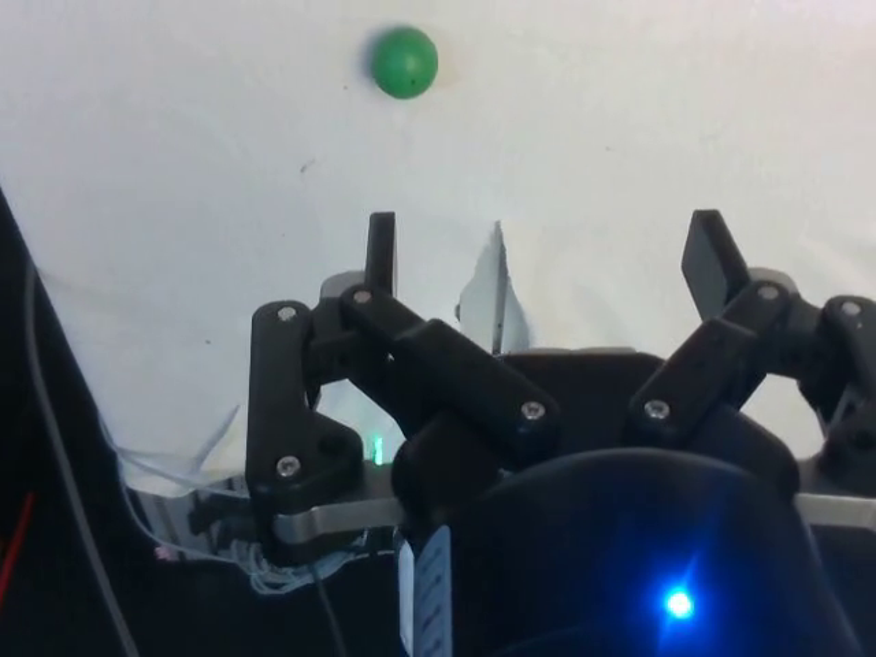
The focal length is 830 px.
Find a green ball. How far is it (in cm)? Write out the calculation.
Location: (405, 55)
Edges: (404, 28), (404, 97)
Apparent span = 97 - 28 = 69 px
True span ~ 4.2 cm
Distance = focal length * true span / apparent span = 830 * 4.2 / 69 = 50.5 cm
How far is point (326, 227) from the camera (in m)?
0.66
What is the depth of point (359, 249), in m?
0.68
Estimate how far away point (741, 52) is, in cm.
57.1
